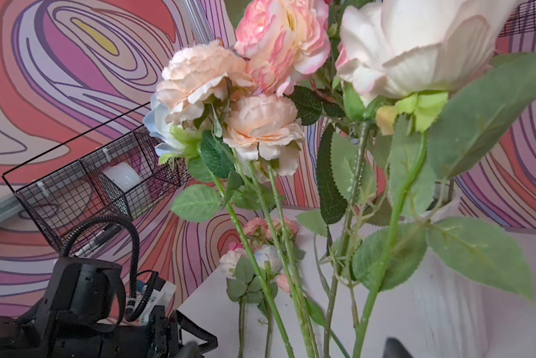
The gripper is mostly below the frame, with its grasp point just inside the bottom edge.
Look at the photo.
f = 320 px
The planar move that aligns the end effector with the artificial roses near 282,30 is 0.001 meters to the right and 0.073 meters up.
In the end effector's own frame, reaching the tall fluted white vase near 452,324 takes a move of 0.214 meters to the right, 0.249 meters down and 0.214 meters forward.
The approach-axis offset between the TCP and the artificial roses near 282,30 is 0.170 meters.
